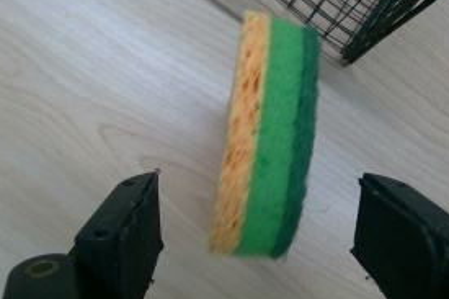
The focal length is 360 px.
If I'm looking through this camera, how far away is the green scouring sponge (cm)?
10.1
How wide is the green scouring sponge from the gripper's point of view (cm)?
2.5
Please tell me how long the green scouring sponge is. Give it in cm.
7.4
